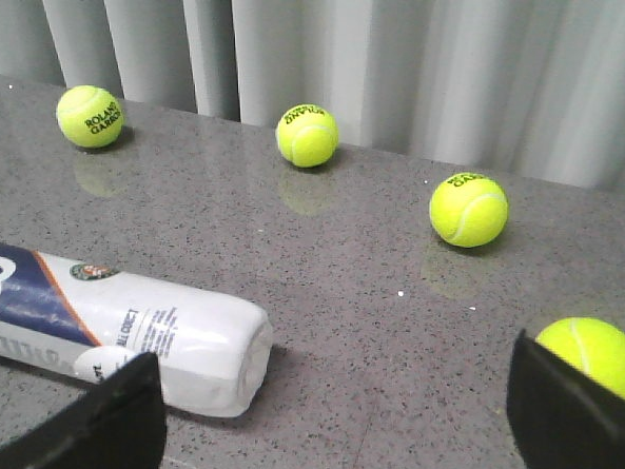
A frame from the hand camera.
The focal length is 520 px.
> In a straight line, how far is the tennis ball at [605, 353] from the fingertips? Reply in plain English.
Straight-line range from the fingertips to the tennis ball at [605, 353]: 0.257 m.
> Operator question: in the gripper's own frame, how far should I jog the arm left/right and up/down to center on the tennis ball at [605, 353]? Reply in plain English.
The in-plane displacement from the gripper axis to the tennis ball at [605, 353] amounts to 0.162 m right and 0.101 m down.
